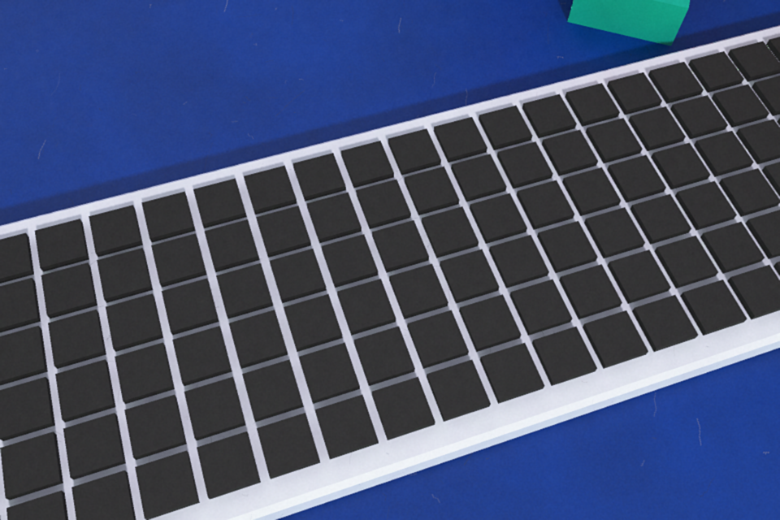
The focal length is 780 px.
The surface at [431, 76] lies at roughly 34 cm from the camera.
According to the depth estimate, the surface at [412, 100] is 33 cm from the camera.
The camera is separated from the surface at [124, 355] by 26 cm.
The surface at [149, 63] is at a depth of 34 cm.
